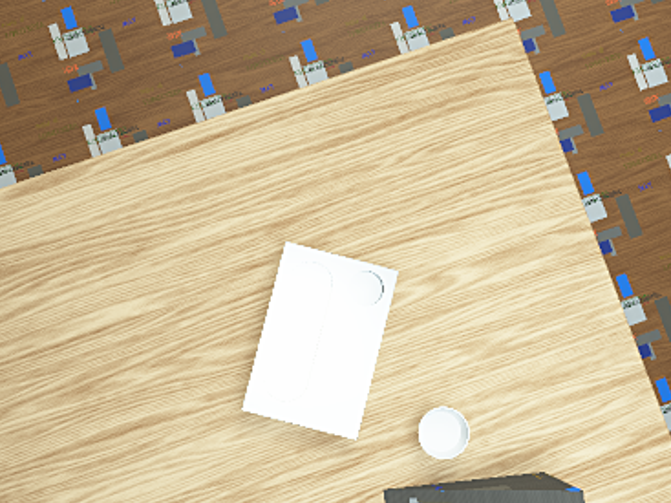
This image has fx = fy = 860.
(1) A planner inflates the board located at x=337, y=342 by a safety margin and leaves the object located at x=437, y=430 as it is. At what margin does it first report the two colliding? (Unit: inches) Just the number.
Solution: 2
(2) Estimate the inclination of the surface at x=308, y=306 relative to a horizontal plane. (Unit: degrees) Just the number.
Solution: 0
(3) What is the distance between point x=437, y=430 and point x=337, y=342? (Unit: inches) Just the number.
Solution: 6
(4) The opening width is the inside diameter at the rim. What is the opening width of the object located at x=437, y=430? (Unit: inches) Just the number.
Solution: 2
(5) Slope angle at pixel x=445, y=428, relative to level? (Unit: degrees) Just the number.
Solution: 0
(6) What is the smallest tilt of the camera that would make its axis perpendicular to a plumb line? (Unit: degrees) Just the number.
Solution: 82
